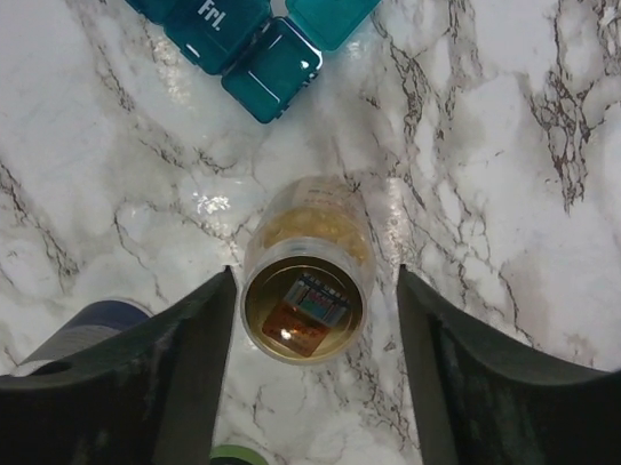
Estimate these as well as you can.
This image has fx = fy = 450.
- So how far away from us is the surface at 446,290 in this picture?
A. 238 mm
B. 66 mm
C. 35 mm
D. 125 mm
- A.
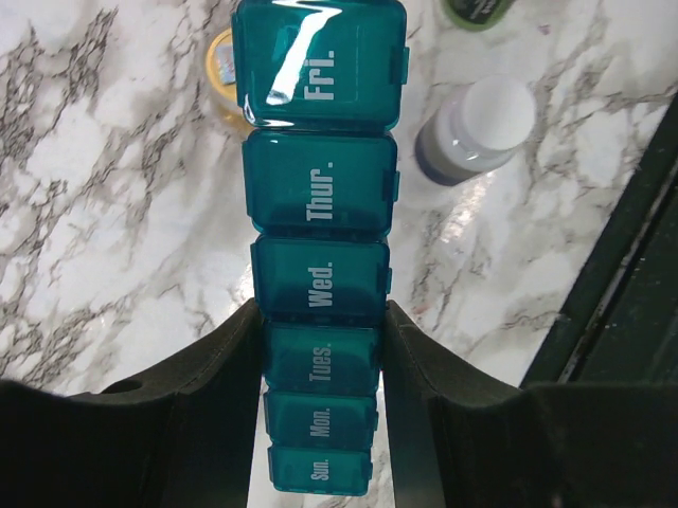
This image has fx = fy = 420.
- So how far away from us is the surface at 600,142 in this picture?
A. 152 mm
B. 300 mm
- B.
